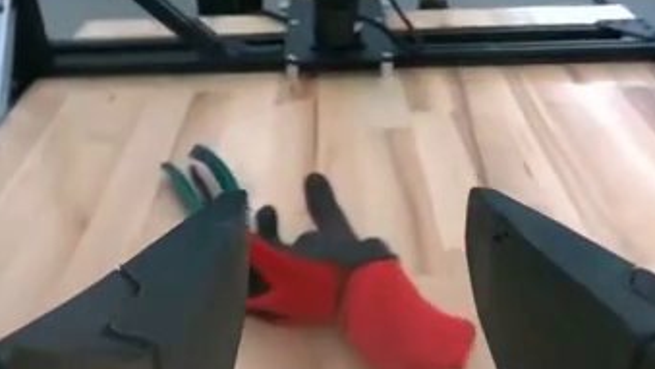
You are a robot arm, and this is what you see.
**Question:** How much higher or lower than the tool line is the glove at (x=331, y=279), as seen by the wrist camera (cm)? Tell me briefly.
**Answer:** Approximately 16.8 centimeters down.

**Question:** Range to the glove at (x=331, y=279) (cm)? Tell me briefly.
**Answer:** The glove at (x=331, y=279) sits about 36.9 centimeters away.

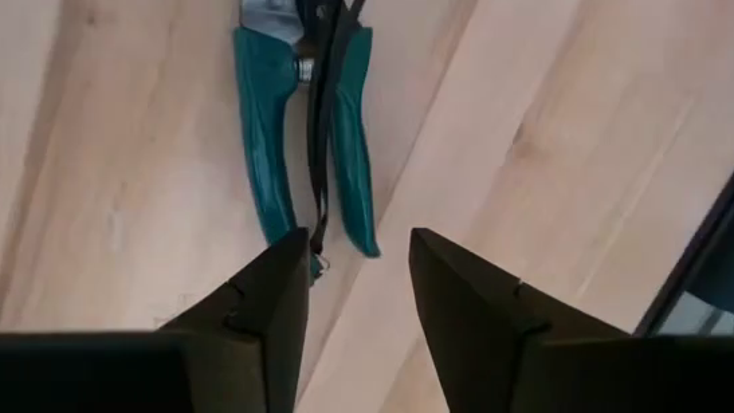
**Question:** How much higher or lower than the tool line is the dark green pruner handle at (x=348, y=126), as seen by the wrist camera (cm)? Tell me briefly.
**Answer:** Approximately 1.8 centimeters up.

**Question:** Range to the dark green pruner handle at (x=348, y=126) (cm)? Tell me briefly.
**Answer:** The dark green pruner handle at (x=348, y=126) sits about 15.9 centimeters away.

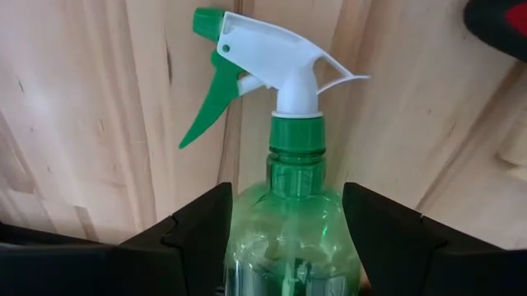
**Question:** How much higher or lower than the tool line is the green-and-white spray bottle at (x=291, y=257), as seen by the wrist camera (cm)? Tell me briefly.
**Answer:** Approximately 4.6 centimeters down.

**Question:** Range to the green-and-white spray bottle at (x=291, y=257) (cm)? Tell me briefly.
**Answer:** The green-and-white spray bottle at (x=291, y=257) sits about 14.0 centimeters away.

